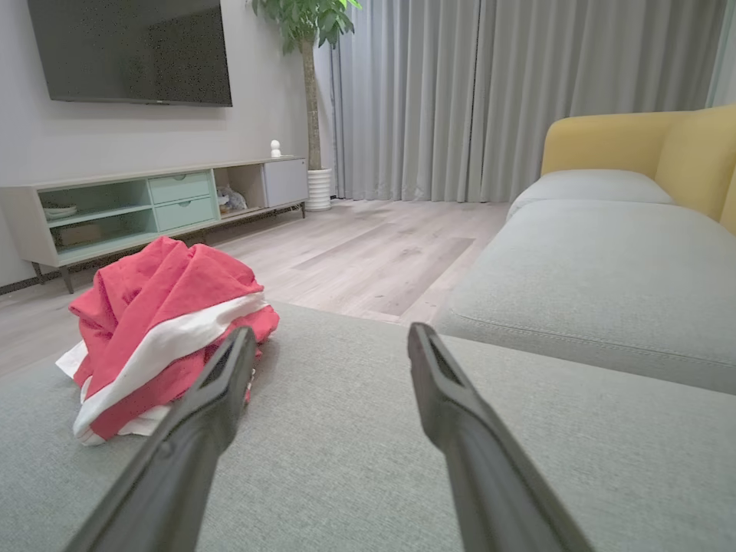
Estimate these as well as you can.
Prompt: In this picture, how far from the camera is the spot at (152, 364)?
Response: ~0.27 metres

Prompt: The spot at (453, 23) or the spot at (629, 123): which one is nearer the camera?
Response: The spot at (629, 123)

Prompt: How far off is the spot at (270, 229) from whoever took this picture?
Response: ~2.86 metres

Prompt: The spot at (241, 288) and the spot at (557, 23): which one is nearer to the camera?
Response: The spot at (241, 288)

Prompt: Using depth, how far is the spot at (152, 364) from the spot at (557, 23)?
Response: ~3.74 metres

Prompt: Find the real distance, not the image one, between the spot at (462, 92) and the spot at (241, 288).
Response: ~3.61 metres

